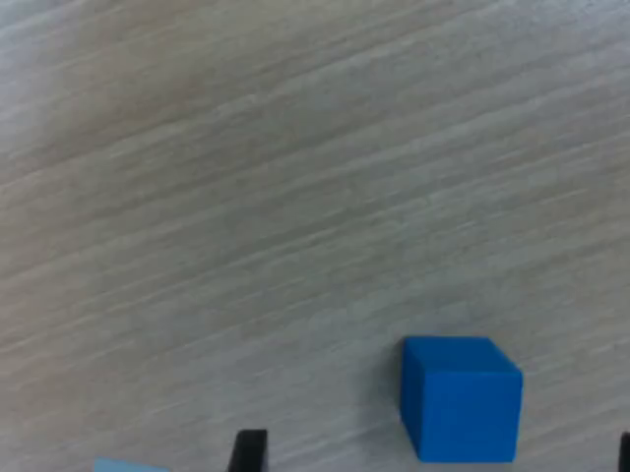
For this image, determine the depth of the point at (113, 172). (Unit: cm) Answer in a sentence.
The camera is separated from the point at (113, 172) by 16.4 centimetres.
What's the depth to the point at (85, 415), in cm? Answer in a sentence.
The camera sees the point at (85, 415) at a depth of 17.9 centimetres.
Calculate the distance from the point at (85, 415) to the point at (188, 308). (Unit: cm) Answer in a sentence.
Measured in 3D, the distance from the point at (85, 415) to the point at (188, 308) is 4.5 centimetres.
Measure how far the point at (361, 159) and the point at (113, 172) are from each other. (Unit: cm) Answer in a sentence.
In the real scene, the point at (361, 159) and the point at (113, 172) are separated by 6.8 centimetres, point to point.
Depth of the point at (455, 231) from the viewer, in cm? Answer in a sentence.
In camera coordinates, the point at (455, 231) has a depth of 17.1 centimetres.
How far is the point at (557, 143) away from the point at (455, 231), in cm? Answer in a sentence.
Going straight from the point at (557, 143) to the point at (455, 231) covers 3.7 centimetres.
